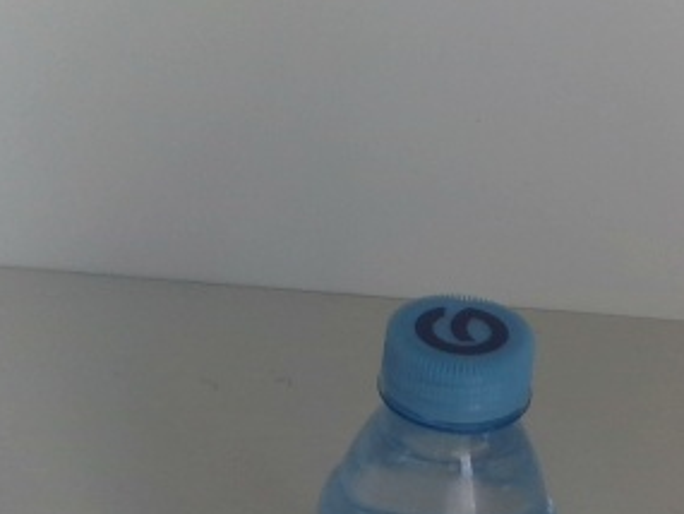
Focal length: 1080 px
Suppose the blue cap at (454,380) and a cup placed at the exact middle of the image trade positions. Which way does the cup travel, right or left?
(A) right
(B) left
(A)
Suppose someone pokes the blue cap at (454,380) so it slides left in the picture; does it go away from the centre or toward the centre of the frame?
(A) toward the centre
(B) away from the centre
(A)
